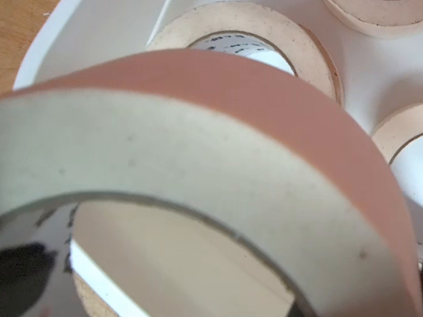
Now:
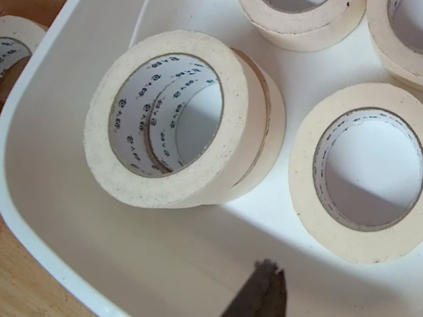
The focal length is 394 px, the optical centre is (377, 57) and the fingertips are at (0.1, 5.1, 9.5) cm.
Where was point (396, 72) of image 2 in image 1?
out of view
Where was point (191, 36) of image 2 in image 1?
[265, 15]
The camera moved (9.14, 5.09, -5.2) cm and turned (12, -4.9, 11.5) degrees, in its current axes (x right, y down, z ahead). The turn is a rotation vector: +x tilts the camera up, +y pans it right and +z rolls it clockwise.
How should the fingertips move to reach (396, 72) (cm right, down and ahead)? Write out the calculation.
Match in image 1: out of view, so can't triangulate
Estimated depth ≈ 31.5 cm
Right of the camera = (x - centre x) · depth / focal length = (396 - 377) · 31.5 / 394 = 1.5 cm
Down from the camera = (y - centre y) · depth / focal length = (72 - 57) · 31.5 / 394 = 1.2 cm
Offset = (right, down, depth) - fingertips = (1.5, 1.2, 31.5) - (0.1, 5.1, 9.5) = (1.4, -3.9, 22.0) cm
Would the fingertips close on that exact spot? no
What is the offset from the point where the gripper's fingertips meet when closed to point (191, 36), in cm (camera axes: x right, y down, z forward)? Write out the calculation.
Match in image 1: (265, 15)
Lens distortion: small
Corrected for the turn = (265, 15) rotated by (-12, 4.9, -11.5) degrees = (302, 117)
Shift in x = 302 - 191 = 111 px
Pixels from centre = 302 - 377 = -75 px
Depth = (focal length · move right - pixels from centre · move ahead) / shift = (394 · 9.14 - (-75) · (-5.2)) / 111 = (3601.16 - 390) / 111 = 3211.16 / 111 = 28.9 cm
Right of the camera ≈ -13.7 cm
Down from the camera ≈ -1.4 cm
Offset = (right, down, depth) - fingertips = (-13.7, -1.4, 28.9) - (0.1, 5.1, 9.5) = (-13.8, -6.5, 19.4) cm
Would the fingertips close on that exact spot? no
